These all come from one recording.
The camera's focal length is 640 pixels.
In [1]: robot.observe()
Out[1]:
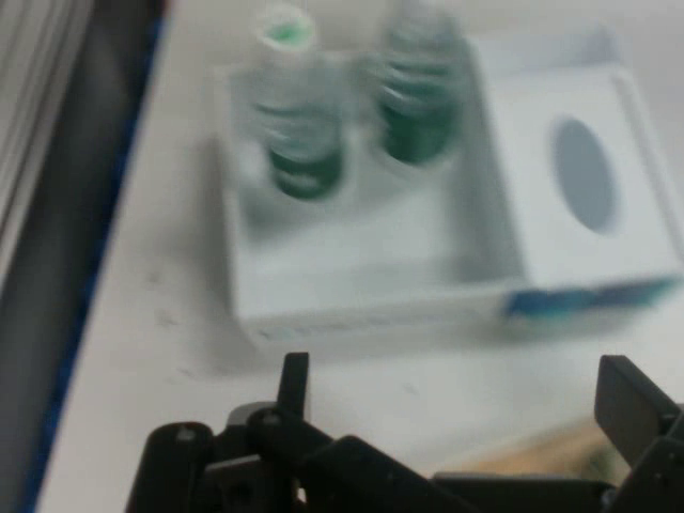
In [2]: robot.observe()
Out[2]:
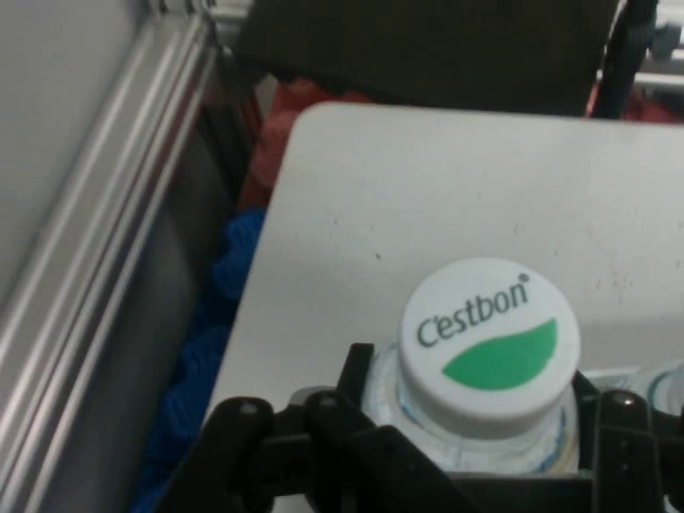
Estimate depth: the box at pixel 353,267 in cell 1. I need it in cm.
50.9
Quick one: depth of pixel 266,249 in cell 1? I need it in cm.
51.8
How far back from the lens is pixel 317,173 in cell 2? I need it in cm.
50.5
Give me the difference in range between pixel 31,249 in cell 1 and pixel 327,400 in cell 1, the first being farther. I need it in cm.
20.7
